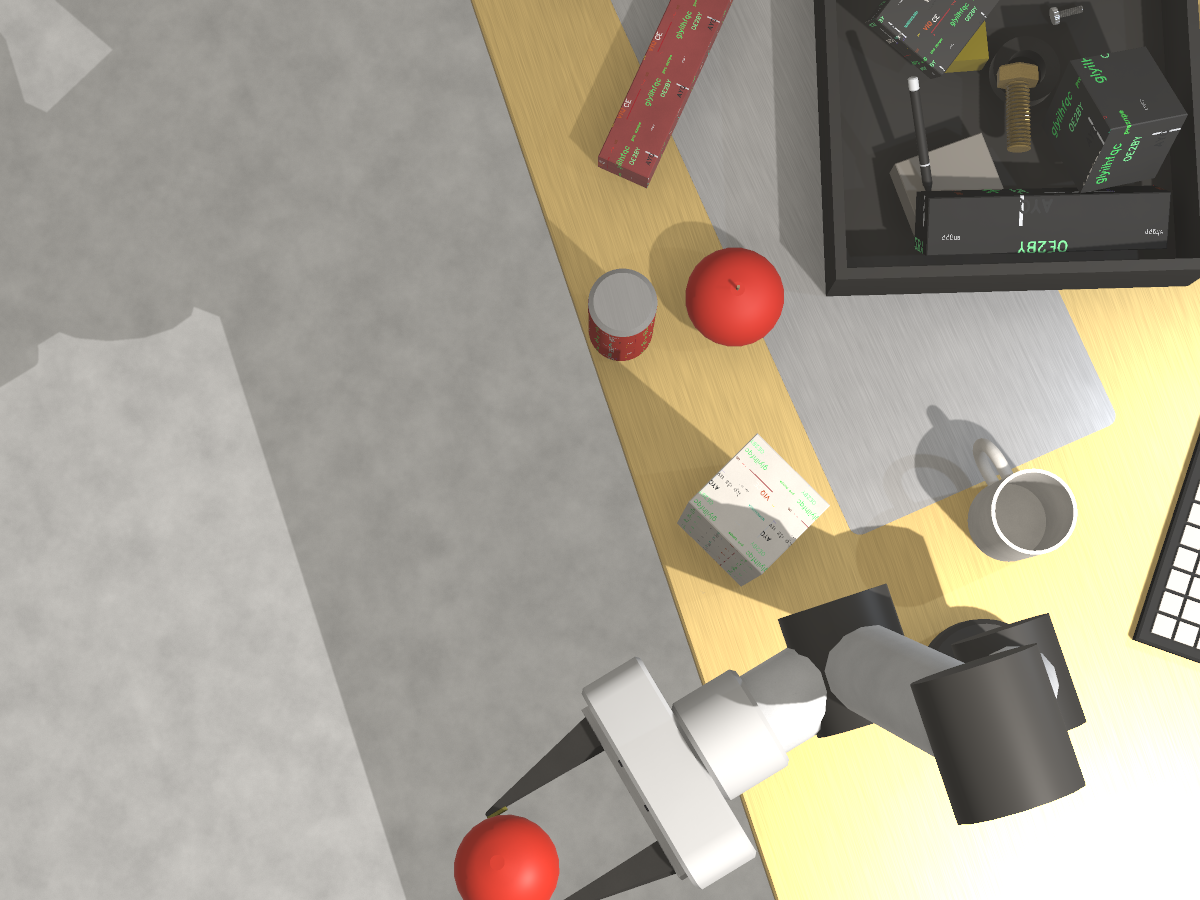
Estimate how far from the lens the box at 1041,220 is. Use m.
1.7
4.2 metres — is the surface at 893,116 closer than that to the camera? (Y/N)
Y
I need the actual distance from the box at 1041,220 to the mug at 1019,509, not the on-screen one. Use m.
0.2
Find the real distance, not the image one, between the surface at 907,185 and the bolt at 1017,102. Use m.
0.1
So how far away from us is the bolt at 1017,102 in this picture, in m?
1.7
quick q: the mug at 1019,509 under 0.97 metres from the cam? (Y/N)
N
